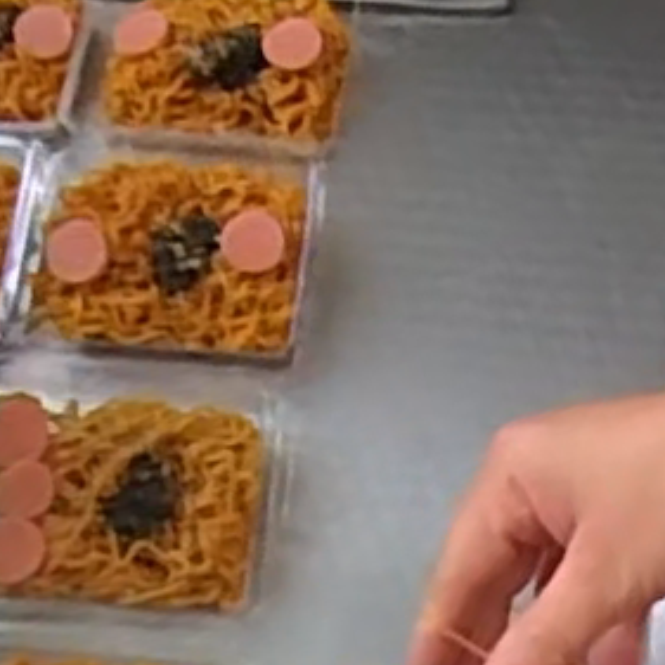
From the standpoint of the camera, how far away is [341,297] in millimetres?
554

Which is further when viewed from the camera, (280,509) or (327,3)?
(327,3)

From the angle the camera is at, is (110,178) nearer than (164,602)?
No

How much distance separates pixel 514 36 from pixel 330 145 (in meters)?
0.09

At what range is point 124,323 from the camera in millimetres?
542

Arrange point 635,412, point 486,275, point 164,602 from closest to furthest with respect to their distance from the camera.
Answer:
point 635,412 < point 164,602 < point 486,275

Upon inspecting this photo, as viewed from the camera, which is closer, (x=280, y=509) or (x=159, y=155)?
(x=280, y=509)

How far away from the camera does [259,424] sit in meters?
0.53

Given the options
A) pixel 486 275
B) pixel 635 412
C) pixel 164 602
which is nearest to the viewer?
pixel 635 412

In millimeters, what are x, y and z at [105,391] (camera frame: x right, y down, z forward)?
(-82, 21, 537)

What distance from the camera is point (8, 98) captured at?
0.59 metres

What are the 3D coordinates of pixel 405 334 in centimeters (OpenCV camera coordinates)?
(2.7, 0.1, 54.3)

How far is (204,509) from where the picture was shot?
1.634 ft

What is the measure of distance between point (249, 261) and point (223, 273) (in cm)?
1.0

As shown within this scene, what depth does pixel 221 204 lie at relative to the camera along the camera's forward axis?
549 mm

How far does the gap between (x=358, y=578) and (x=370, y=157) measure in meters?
0.17

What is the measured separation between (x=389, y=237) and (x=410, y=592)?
136 mm

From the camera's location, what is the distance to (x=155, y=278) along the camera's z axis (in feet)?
1.78

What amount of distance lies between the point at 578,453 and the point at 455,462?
156 millimetres

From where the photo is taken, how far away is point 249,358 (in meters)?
0.53

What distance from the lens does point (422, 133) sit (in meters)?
0.59

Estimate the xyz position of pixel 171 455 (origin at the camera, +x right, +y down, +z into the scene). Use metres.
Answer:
(-0.055, 0.042, 0.509)

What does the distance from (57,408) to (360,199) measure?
141mm
